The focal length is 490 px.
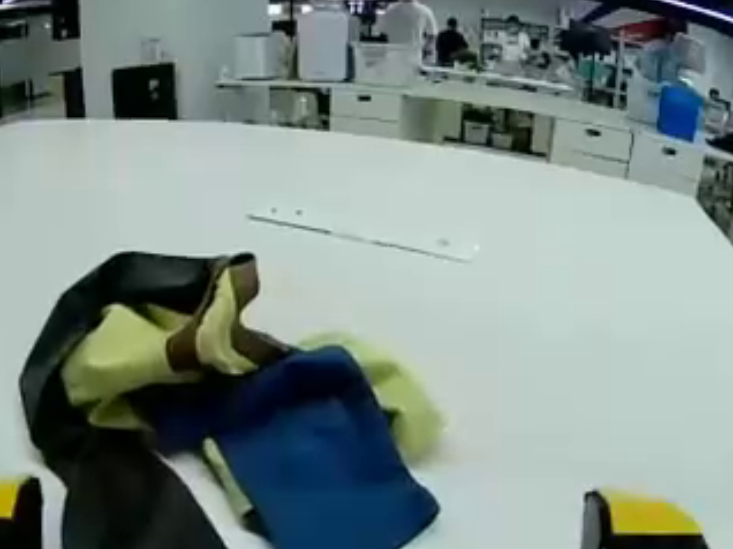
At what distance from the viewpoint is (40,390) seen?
25.6 centimetres

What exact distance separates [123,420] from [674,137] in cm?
262.6

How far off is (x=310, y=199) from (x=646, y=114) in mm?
2476

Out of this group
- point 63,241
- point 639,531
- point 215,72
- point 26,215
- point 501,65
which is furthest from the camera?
point 501,65

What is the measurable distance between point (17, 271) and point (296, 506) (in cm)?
43.9

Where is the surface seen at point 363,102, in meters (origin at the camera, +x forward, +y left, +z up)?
(2.361, 0.003, 0.870)

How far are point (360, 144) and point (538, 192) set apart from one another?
1.415 feet

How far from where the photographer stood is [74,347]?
0.914ft

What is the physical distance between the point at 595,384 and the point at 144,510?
33.4 cm

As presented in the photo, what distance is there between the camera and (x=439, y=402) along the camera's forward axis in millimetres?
332

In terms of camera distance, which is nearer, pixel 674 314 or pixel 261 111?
pixel 674 314

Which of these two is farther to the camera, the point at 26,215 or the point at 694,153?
the point at 694,153

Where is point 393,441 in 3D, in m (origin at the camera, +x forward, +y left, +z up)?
(0.275, -0.017, -0.098)

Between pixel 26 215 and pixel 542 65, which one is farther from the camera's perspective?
pixel 542 65

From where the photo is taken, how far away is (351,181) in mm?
800

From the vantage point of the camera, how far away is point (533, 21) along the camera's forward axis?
548.0cm

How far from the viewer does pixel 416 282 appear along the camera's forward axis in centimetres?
49.4

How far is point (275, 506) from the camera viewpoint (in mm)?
230

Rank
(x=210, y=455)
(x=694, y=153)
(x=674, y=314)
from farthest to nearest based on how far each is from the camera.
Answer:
(x=694, y=153), (x=674, y=314), (x=210, y=455)

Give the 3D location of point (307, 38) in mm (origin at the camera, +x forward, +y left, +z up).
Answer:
(2364, 287, 1263)

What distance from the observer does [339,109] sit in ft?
7.911

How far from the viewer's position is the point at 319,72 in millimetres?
2442

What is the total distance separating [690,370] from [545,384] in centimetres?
16.2
